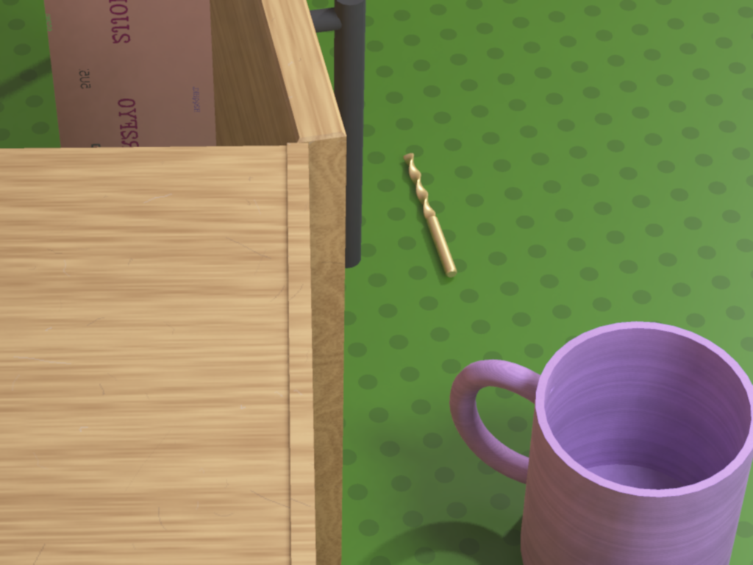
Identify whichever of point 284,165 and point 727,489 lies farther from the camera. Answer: My answer is point 727,489.
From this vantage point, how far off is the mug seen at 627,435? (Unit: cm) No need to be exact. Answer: Looks like 91 centimetres.
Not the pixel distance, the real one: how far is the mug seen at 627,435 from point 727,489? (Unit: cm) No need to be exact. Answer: The distance is about 9 centimetres.
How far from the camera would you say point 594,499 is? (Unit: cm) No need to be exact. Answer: Depth: 82 centimetres.
